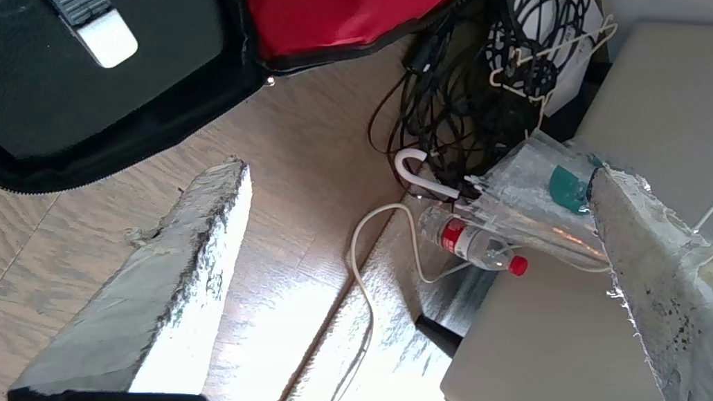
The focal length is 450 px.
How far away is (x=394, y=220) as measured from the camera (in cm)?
77.9

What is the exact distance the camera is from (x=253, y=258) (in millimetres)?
596

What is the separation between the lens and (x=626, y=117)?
0.765 meters

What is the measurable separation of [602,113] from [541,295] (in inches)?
14.50

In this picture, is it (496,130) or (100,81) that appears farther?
(496,130)

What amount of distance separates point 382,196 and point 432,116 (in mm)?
158

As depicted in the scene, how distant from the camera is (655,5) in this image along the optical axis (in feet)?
2.737

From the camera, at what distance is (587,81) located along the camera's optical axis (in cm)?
95.2

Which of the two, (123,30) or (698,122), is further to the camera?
(698,122)

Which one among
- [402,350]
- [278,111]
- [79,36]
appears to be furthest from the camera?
[402,350]

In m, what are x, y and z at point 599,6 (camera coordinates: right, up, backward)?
(0.511, 0.408, -0.911)

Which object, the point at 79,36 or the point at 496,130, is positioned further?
the point at 496,130

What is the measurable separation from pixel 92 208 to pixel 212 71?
0.212 meters

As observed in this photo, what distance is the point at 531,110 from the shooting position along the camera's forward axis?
0.861 meters

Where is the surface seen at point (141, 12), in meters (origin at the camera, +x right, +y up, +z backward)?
(-0.130, 0.114, -0.282)

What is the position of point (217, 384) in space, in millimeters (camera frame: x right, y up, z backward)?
(-193, -258, -634)

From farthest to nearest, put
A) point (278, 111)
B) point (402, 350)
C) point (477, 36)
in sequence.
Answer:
point (402, 350) → point (477, 36) → point (278, 111)

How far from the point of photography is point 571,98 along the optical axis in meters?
0.945

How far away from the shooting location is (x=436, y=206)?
83.0 cm

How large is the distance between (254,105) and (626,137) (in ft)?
2.052

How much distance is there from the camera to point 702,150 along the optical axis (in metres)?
0.664

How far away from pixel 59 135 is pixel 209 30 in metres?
0.115

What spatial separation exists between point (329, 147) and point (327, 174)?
0.039m
